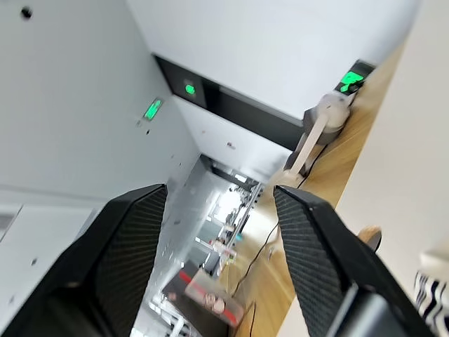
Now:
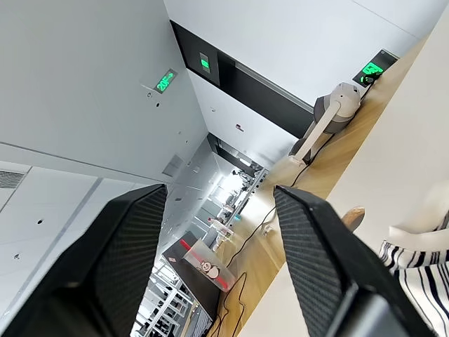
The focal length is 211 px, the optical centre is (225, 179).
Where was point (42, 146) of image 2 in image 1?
[32, 185]
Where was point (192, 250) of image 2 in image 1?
[193, 283]
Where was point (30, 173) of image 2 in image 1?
[21, 213]
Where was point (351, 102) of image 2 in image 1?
[339, 112]
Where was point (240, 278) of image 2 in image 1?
[249, 309]
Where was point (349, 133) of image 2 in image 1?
[342, 143]
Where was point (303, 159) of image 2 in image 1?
[299, 173]
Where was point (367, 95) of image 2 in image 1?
[354, 104]
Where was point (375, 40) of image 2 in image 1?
[350, 51]
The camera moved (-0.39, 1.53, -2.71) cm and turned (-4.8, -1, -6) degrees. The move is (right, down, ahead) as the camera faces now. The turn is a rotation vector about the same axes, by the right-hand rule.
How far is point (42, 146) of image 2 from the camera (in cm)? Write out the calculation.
Same point in image 1: (32, 185)
Lens distortion: small
With the camera's turn undone = (32, 185) rotated by (4.8, 1, 6) degrees = (39, 148)
Parallax in x = 39 − 42 = -3 px, too small to triangulate
Estimated depth ≈ 181.0 cm
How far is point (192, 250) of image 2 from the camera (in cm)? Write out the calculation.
Same point in image 1: (193, 283)
Lens distortion: small
With the camera's turn undone = (193, 283) rotated by (4.8, 1, 6) degrees = (188, 258)
Parallax in y = 258 − 250 = 8 px, too small to triangulate
Estimated depth ≈ 66.3 cm
